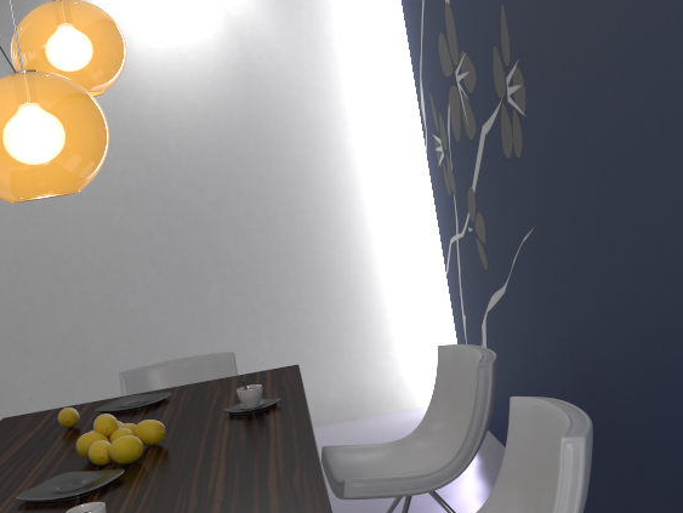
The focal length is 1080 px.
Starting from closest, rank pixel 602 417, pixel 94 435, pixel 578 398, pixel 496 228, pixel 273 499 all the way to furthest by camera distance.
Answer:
pixel 273 499 < pixel 94 435 < pixel 602 417 < pixel 578 398 < pixel 496 228

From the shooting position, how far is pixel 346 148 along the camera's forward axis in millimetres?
6572

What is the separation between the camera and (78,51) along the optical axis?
3287mm

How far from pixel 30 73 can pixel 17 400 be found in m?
4.30

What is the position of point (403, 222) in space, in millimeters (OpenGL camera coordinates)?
(382, 210, -6623)

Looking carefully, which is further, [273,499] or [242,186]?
[242,186]

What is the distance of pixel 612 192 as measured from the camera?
3.08 m

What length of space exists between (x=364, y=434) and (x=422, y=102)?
1.94 m

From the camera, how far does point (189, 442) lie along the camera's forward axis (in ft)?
10.2

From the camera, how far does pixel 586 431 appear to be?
8.04ft

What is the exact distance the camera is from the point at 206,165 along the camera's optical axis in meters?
6.52

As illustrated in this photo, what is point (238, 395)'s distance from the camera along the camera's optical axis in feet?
11.2

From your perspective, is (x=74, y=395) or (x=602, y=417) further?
(x=74, y=395)

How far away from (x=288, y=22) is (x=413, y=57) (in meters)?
0.86

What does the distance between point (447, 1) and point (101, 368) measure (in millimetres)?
3117

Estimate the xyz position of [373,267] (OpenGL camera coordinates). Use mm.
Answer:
(195, -66, -6626)

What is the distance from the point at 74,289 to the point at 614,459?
390 cm

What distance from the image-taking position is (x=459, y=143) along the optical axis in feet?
17.2

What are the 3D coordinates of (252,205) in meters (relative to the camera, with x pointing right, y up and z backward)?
(-0.54, 0.31, -6.55)

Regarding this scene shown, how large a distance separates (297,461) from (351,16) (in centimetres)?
433

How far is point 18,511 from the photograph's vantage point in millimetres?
2669

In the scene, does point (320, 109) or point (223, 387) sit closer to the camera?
point (223, 387)

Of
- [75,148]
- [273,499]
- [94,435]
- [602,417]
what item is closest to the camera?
[273,499]
